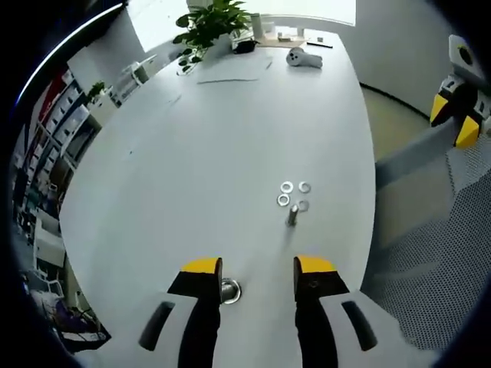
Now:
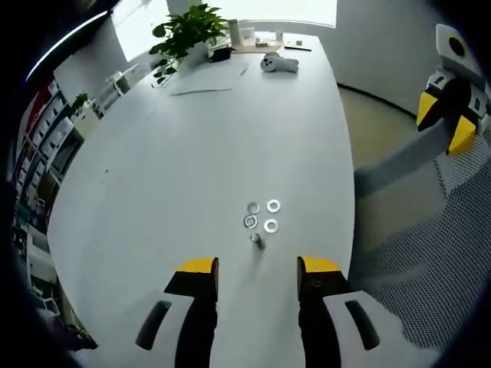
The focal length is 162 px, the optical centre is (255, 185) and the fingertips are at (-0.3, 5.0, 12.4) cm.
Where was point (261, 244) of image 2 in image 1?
[293, 221]
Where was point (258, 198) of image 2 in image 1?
[289, 179]
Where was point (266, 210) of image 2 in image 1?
[298, 190]
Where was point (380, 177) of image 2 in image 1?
[398, 168]
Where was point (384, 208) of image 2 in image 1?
[401, 198]
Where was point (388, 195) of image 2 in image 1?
[405, 185]
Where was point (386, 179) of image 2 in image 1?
[403, 170]
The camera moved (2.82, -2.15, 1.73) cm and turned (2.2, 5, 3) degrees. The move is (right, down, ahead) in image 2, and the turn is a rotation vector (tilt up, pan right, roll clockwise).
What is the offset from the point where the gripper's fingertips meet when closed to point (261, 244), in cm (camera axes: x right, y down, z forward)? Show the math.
Same point in image 1: (293, 221)
Lens distortion: small
Corrected for the turn = (293, 221) rotated by (-2.2, -5, -3) degrees = (281, 225)
Parallax in x = 281 - 261 = 20 px
Pixels from centre = 281 - 255 = 26 px
Depth = (focal length × move right - pixels from centre × move ahead) / parallax = (162 × 2.82 - 26 × 1.73) / 20 = (456.84 - 44.98) / 20 = 411.86 / 20 = 20.6 cm
Right of the camera ≈ 0.9 cm
Down from the camera ≈ 7.9 cm
Offset = (right, down, depth) - fingertips = (0.9, 7.9, 20.6) - (-0.3, 5.0, 12.4) = (1.2, 2.9, 8.2) cm
Would closing now pinch that exact spot? no
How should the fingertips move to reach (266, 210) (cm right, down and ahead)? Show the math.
Same point in image 1: (298, 190)
Lens distortion: small
Corrected for the turn = (298, 190) rotated by (-2.2, -5, -3) degrees = (284, 194)
Parallax in x = 284 - 266 = 18 px
Pixels from centre = 284 - 255 = 29 px
Depth = (focal length × move right - pixels from centre × move ahead) / parallax = (162 × 2.82 - 29 × 1.73) / 18 = (456.84 - 50.17) / 18 = 406.67 / 18 = 22.6 cm
Right of the camera = (x - centre x) × depth / focal length = (266 - 255) × 22.6 / 162 = 1.5 cm
Down from the camera = (y - centre y) × depth / focal length = (210 - 185) × 22.6 / 162 = 3.5 cm
Offset = (right, down, depth) - fingertips = (1.5, 3.5, 22.6) - (-0.3, 5.0, 12.4) = (1.8, -1.5, 10.2) cm
Would closing now pinch that exact spot? no
